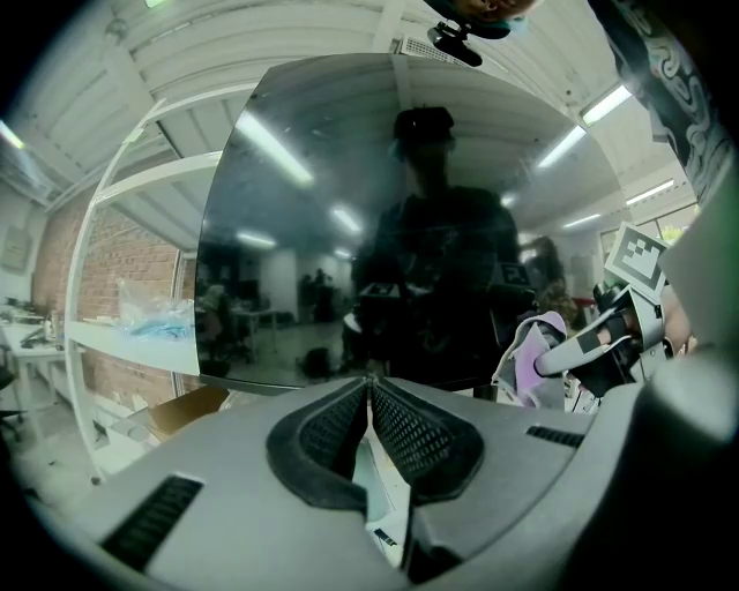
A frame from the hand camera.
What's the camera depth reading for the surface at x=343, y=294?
around 191 mm

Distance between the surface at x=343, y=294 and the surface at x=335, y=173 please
around 153 mm

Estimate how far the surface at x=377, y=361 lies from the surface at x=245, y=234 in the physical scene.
around 231 mm

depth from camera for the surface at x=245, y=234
around 195 mm

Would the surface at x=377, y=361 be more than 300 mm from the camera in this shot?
nope

